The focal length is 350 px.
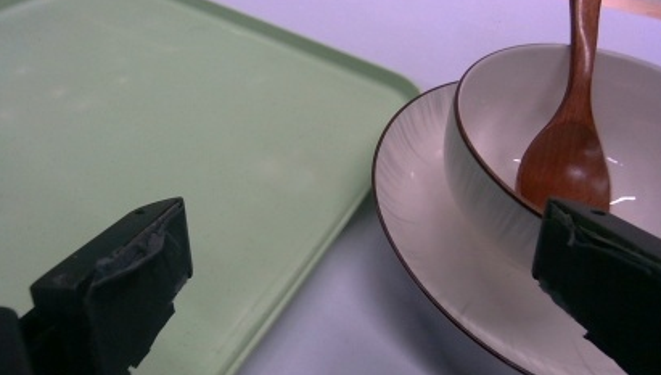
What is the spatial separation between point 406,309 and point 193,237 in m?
0.111

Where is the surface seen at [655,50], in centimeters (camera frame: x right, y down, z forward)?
(28.0, -11.8, 30.0)

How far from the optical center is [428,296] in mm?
134

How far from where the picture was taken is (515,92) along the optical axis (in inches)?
6.89

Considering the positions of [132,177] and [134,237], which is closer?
[134,237]

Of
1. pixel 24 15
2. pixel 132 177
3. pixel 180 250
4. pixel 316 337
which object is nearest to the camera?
pixel 180 250

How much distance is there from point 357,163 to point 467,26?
0.666ft

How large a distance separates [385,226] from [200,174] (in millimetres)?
115

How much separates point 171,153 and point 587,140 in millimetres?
221

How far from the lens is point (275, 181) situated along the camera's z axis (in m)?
0.203

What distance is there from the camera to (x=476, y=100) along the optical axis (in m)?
0.166

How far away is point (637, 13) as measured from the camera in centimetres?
33.8

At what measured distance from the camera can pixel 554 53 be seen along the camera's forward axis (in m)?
0.167

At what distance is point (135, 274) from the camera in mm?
66

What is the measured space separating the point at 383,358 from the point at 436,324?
29mm

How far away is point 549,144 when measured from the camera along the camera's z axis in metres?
0.159

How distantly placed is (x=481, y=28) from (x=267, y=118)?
222mm

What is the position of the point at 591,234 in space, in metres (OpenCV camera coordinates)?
(0.055, 0.010, 0.073)

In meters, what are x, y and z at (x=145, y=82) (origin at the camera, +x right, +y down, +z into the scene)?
(-0.136, -0.077, 0.255)

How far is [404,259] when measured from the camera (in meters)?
0.144

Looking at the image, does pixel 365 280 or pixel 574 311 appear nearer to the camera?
pixel 574 311

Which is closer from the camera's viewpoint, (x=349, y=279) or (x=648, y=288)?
(x=648, y=288)

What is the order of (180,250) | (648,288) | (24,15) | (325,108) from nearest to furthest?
(648,288) → (180,250) → (325,108) → (24,15)
